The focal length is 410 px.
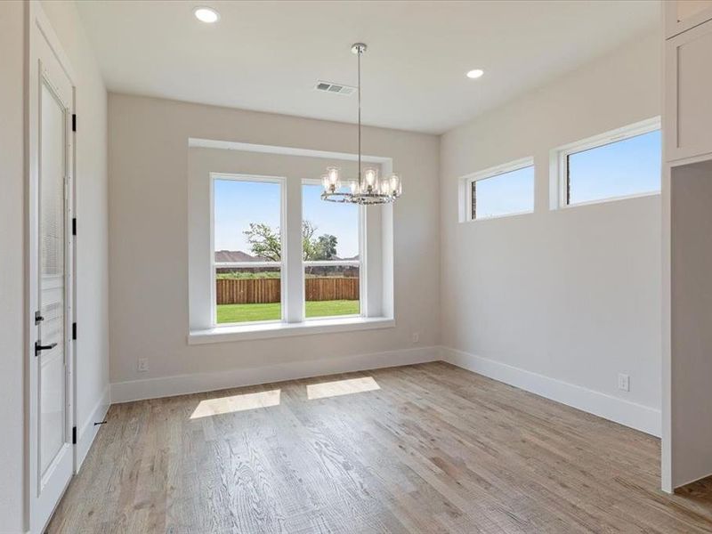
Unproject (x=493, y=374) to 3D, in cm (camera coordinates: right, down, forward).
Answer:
(158, 123, 477)

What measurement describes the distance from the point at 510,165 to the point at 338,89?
206 cm

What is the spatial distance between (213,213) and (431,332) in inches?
126

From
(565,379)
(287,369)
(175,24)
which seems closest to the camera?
(175,24)

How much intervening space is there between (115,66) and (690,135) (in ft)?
13.9

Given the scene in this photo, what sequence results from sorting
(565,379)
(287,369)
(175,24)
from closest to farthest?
(175,24)
(565,379)
(287,369)

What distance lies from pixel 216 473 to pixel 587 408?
3.13 meters

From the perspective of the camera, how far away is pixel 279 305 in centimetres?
517

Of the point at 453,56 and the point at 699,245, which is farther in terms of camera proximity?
the point at 453,56

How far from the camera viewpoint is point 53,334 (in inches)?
92.6

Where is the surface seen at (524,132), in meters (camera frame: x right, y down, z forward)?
(1.75, -1.40, 4.33)

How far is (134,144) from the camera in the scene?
412cm

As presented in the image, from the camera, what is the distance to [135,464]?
2.77 metres

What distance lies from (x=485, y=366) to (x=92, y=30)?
4898 millimetres

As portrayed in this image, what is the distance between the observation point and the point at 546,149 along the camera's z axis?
13.4 feet

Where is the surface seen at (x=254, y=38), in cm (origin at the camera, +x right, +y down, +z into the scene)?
(-77, -174, 315)

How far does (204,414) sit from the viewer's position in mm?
3702

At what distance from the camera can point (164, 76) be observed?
3.73 meters

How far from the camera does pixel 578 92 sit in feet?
12.3

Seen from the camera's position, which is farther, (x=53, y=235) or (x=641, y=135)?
(x=641, y=135)

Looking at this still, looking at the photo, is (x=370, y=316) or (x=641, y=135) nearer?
(x=641, y=135)

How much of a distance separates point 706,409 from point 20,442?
370cm

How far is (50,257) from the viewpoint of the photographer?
2.32m
